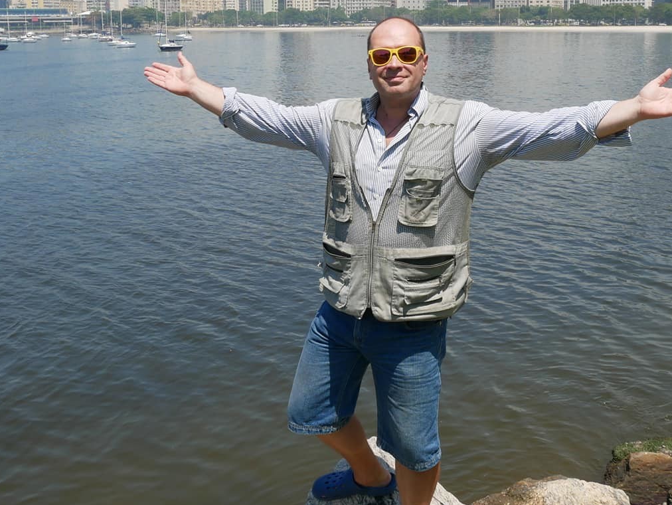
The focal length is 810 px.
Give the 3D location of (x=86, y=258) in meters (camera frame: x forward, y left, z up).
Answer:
(19.91, 5.97, -0.10)

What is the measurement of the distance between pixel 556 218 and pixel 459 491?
1333 centimetres

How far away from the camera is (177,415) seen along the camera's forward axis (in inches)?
485

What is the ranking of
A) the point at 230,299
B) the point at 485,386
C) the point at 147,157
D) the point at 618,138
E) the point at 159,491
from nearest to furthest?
the point at 618,138, the point at 159,491, the point at 485,386, the point at 230,299, the point at 147,157

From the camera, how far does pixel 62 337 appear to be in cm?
1512

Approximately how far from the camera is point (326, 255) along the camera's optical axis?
4597 mm

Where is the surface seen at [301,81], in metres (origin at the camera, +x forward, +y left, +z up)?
(72.35, 3.13, 15.47)

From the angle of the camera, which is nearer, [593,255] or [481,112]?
[481,112]

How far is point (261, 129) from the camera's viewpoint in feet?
15.6

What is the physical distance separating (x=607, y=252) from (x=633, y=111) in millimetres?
16081

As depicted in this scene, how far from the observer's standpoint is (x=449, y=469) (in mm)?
10693

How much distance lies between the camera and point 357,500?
19.5 feet

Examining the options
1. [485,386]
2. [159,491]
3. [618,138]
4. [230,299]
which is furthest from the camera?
[230,299]

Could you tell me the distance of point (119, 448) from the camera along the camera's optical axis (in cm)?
1147

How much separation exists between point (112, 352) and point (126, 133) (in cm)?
2927

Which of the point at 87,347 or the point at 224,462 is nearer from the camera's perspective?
the point at 224,462

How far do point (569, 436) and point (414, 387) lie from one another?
7685 mm

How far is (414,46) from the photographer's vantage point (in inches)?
168

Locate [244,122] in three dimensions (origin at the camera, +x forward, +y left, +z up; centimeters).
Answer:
(476, 54, 77)

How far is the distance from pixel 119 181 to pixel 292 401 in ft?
83.7

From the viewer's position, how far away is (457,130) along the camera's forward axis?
4.30 meters

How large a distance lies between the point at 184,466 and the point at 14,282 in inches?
357

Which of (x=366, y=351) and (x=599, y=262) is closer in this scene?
(x=366, y=351)
